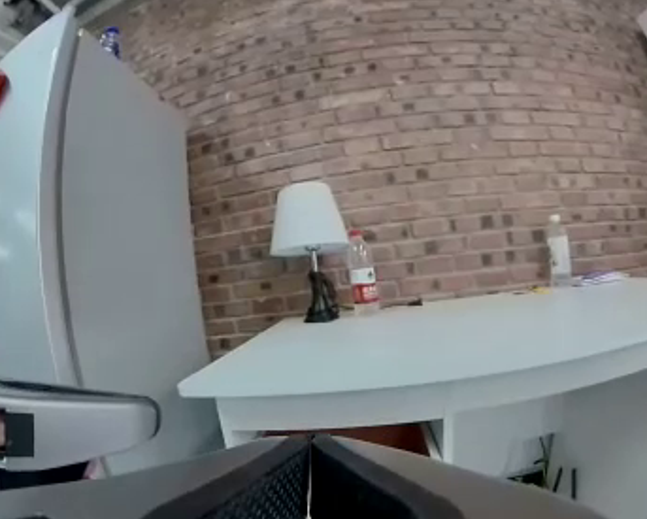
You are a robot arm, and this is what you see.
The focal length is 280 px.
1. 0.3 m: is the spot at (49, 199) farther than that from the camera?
yes
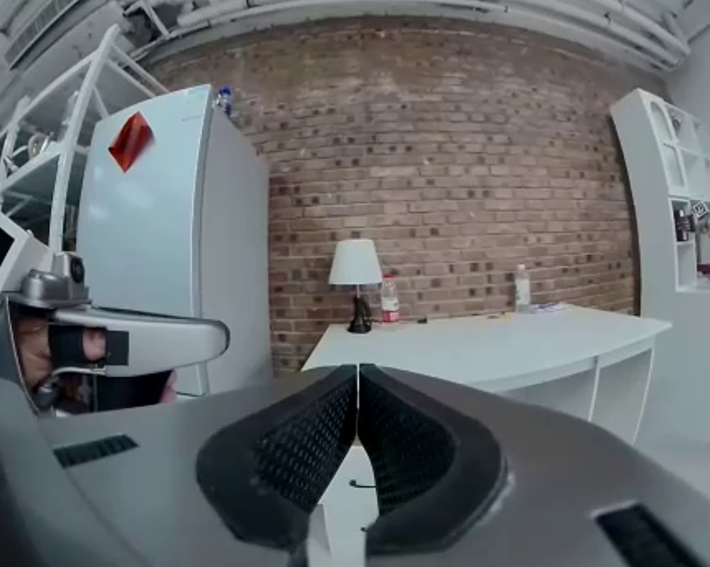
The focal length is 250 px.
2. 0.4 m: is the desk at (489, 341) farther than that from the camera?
yes
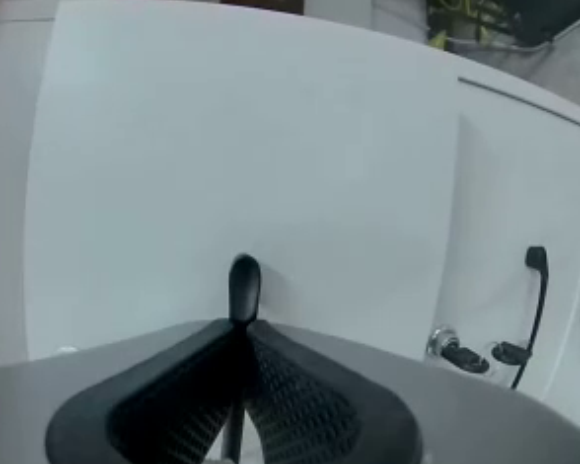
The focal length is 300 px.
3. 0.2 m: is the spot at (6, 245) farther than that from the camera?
no
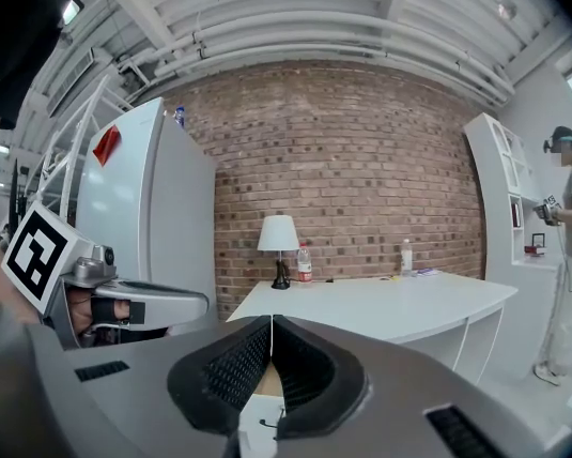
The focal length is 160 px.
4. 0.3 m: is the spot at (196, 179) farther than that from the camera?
yes
